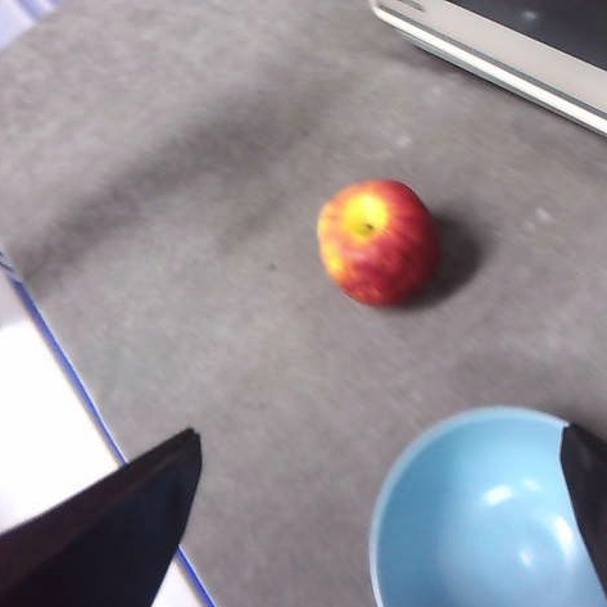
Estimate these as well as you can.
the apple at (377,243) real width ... 7.1 centimeters.
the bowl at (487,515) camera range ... 29.3 centimeters.
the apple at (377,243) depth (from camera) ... 32.6 centimeters.
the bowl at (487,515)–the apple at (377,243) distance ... 15.5 centimeters.
